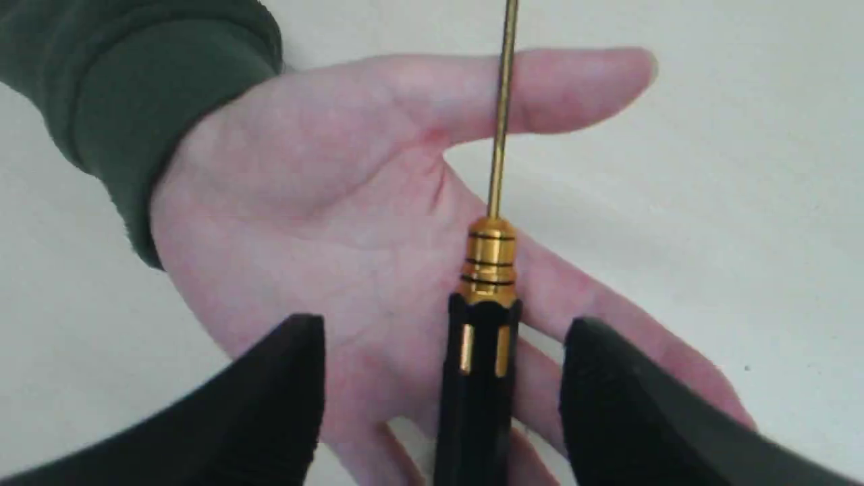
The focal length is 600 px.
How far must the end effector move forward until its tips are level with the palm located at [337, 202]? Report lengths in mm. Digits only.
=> 35
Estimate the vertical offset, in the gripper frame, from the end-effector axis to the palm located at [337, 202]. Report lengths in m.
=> up: 0.021
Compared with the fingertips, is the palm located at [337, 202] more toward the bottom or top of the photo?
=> top
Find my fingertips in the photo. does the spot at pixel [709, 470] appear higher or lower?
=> lower
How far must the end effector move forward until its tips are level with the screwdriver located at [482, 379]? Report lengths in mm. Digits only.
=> 12
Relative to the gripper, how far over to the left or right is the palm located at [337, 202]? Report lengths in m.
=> left: 0.026
